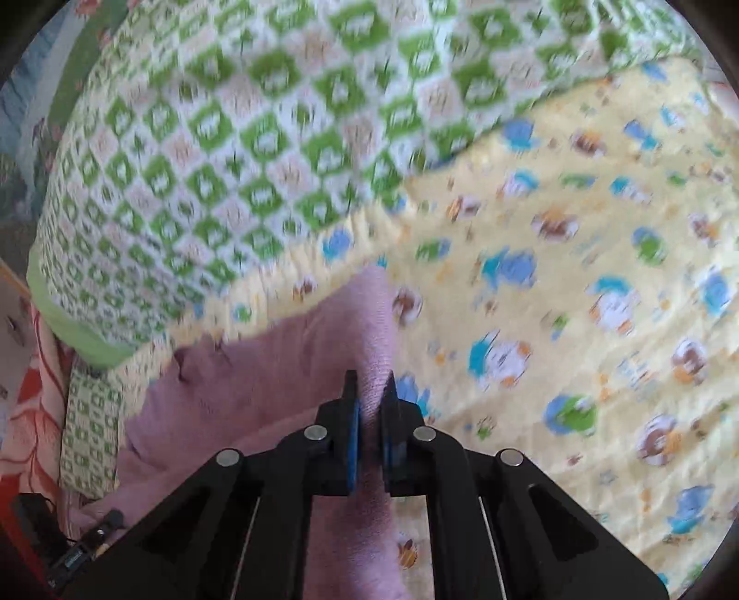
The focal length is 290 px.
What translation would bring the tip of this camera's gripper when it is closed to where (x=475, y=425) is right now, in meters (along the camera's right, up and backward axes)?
(0.060, -0.032, -0.013)

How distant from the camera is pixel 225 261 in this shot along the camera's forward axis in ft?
1.070

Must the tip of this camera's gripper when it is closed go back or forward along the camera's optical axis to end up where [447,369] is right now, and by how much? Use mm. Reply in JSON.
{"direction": "forward", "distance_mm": 32}

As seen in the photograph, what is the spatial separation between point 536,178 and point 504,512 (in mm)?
224

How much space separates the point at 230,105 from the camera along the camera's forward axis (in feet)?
0.617

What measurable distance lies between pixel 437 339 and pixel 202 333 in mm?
307

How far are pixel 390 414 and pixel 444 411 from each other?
76mm

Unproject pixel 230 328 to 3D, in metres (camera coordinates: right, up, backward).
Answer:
(-0.162, -0.029, -0.310)

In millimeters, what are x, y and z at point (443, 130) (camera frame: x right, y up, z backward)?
(67, 153, -211)

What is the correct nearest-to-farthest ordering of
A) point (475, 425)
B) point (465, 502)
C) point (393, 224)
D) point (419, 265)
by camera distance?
point (465, 502) → point (475, 425) → point (419, 265) → point (393, 224)

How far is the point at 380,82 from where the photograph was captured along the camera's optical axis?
7.21 inches

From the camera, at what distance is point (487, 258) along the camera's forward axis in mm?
176

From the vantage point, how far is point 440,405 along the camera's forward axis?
158 millimetres

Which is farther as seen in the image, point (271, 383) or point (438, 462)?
point (271, 383)

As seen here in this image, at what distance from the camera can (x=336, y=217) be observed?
0.942ft

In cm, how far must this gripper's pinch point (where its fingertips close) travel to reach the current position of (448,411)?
5.9

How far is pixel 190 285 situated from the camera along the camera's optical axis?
350 mm

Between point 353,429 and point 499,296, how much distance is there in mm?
120

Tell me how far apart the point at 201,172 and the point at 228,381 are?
0.694ft

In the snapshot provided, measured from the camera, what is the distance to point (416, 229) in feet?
0.763

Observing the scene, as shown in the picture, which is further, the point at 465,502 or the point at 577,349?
the point at 577,349

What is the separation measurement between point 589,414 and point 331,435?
0.132m

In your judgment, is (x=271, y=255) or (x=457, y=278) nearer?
(x=457, y=278)

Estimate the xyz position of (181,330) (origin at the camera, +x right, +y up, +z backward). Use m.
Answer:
(-0.289, -0.041, -0.373)

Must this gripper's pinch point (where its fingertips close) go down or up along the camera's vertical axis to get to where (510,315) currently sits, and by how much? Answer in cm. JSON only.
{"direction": "up", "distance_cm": 3.0}

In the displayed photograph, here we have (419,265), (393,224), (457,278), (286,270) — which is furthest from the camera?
(286,270)

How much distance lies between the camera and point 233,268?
337 mm
